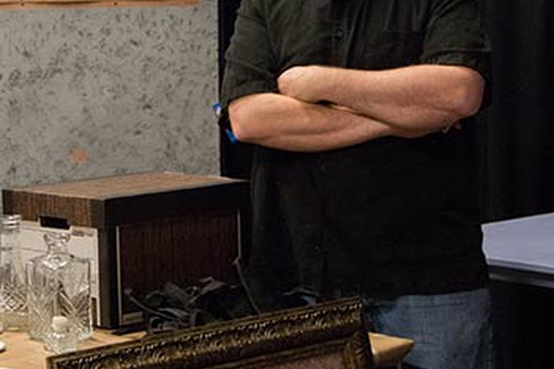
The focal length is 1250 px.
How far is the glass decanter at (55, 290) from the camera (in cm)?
202.1
